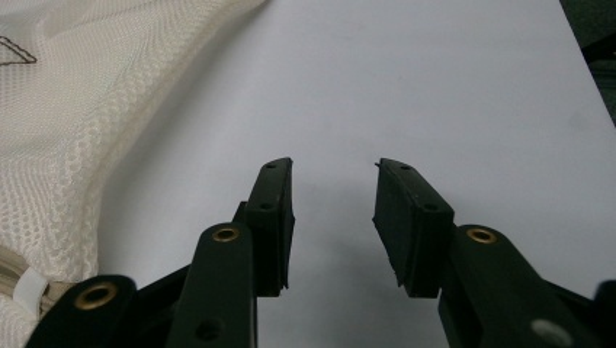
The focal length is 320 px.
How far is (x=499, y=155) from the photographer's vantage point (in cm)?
14.3

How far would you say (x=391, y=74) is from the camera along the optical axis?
0.182 m

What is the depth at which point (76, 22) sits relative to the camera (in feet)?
0.867

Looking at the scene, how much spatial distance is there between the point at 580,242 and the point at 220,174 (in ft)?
0.507

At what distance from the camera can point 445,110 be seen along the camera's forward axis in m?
0.162

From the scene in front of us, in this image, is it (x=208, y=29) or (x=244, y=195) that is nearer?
(x=244, y=195)

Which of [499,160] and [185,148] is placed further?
[185,148]

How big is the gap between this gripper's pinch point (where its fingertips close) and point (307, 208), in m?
0.032

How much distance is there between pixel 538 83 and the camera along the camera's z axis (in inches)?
6.42

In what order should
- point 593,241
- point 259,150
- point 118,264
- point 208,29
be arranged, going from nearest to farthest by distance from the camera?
point 593,241, point 118,264, point 259,150, point 208,29

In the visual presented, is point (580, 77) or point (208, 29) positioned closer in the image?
point (580, 77)

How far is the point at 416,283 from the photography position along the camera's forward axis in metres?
0.076

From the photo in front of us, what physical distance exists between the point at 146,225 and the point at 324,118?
0.104 metres

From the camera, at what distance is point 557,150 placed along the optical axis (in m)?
0.140

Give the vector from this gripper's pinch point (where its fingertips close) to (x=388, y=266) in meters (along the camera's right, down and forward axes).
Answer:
(0.023, 0.029, 0.010)

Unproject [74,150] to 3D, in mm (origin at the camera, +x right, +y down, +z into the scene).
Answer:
(-100, -10, 134)

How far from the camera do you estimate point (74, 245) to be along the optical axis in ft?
0.409

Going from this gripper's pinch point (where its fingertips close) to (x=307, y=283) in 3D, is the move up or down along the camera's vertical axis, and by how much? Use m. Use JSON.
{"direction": "down", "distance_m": 0.036}

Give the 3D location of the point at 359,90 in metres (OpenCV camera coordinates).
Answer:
(0.029, -0.047, 0.179)

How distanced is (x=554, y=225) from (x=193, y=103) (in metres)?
0.191

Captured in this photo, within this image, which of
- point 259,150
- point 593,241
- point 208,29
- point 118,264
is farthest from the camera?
point 208,29

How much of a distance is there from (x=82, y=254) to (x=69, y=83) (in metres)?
0.157

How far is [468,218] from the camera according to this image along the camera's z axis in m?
0.128

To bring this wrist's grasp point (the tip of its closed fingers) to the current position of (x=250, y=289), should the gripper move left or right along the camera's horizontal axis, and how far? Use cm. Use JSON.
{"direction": "left", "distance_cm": 1.9}

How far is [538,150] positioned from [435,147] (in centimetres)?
4.4

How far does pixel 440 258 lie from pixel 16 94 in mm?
288

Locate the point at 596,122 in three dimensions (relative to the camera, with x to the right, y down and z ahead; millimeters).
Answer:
(134, -24, 145)
